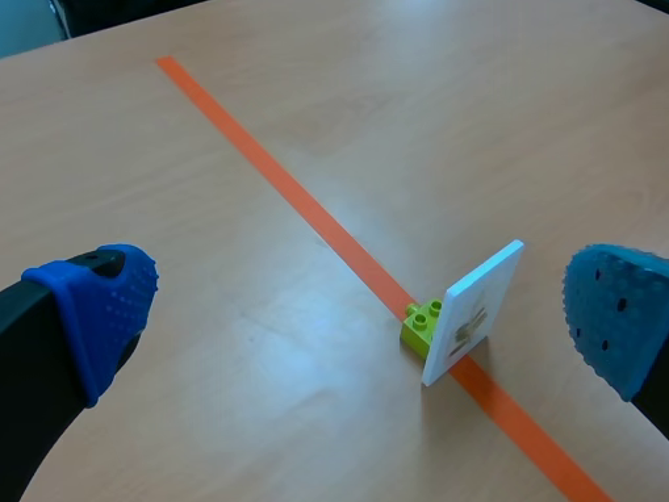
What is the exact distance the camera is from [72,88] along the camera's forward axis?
482 millimetres

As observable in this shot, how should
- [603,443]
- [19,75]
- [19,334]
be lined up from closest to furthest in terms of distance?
[19,334] < [603,443] < [19,75]

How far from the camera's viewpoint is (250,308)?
0.35 meters

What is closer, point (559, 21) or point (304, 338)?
point (304, 338)

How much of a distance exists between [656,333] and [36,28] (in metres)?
1.16

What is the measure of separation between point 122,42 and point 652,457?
576mm

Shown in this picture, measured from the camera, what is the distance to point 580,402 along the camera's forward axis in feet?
1.05

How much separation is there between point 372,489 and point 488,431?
0.254 feet

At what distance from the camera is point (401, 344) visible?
33.9 cm

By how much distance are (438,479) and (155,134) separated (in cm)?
35.2

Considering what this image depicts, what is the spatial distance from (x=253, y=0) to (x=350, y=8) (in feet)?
0.37

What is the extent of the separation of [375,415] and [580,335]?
0.22m

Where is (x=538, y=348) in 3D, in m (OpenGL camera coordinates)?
(0.133, -0.064, -0.341)

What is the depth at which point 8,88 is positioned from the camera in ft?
1.58

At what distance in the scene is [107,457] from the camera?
28.7 cm

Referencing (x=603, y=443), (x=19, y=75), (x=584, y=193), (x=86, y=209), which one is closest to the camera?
(x=603, y=443)

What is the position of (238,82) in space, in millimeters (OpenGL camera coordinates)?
(-93, 164, -495)

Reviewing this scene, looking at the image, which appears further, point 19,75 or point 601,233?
point 19,75

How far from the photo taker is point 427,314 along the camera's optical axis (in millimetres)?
331

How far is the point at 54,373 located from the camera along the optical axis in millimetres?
82

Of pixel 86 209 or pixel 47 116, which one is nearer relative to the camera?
pixel 86 209

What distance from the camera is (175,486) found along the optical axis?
0.921ft

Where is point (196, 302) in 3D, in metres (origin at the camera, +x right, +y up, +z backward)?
(-0.094, -0.035, -0.350)
